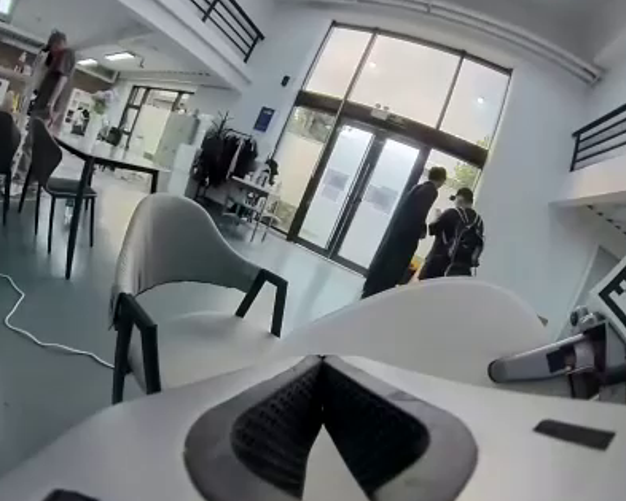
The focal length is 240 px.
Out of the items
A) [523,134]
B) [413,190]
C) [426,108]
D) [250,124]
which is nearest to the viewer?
[413,190]

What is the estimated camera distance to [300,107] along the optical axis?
402.1 centimetres

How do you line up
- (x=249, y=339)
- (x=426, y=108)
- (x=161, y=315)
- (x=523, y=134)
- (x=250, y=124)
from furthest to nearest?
(x=250, y=124) → (x=426, y=108) → (x=523, y=134) → (x=161, y=315) → (x=249, y=339)

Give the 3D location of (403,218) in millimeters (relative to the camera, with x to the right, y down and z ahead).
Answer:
(929, -324, 2356)

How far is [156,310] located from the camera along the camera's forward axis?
4.122 ft

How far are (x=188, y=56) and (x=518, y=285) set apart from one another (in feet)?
21.150

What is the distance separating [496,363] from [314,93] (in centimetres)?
477.1

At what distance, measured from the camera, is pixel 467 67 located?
3.167m

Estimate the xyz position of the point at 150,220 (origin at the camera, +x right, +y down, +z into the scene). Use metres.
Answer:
(-0.442, -0.080, 0.583)

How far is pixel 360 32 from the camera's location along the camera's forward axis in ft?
11.866

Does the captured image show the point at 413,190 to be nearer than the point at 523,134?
Yes

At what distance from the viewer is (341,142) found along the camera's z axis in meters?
3.934

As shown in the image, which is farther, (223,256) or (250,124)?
(250,124)

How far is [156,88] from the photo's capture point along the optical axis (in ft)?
14.732

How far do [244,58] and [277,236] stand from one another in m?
3.609

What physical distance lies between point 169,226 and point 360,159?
376.7cm

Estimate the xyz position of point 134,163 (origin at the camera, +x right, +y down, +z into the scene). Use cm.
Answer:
(-113.9, -55.0, 128.1)

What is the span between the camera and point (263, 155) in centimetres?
404.6

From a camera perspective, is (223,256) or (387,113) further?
(387,113)

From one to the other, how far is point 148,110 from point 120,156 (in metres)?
4.755

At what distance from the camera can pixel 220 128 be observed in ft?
12.072

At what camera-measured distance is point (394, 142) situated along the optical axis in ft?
12.202

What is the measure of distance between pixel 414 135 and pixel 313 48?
8.328 feet
